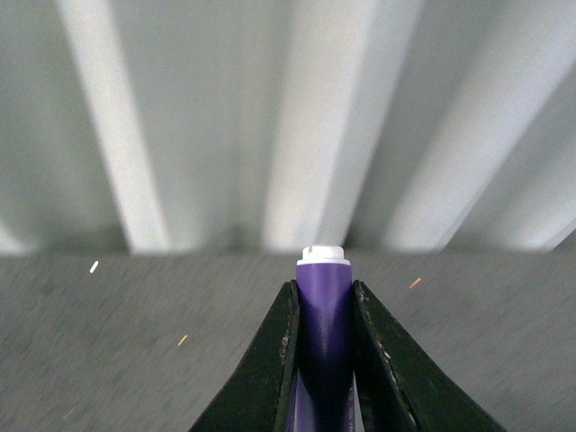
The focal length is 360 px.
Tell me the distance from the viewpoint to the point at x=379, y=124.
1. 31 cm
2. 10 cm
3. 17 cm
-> 1
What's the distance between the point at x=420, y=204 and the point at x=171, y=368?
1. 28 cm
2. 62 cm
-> 1
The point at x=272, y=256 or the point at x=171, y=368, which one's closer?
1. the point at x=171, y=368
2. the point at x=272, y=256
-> 1
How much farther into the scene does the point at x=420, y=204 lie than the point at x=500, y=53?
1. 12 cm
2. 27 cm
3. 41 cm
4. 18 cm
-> 1
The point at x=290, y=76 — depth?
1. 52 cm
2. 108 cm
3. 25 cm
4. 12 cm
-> 3
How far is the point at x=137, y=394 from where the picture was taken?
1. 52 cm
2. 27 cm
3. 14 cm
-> 2
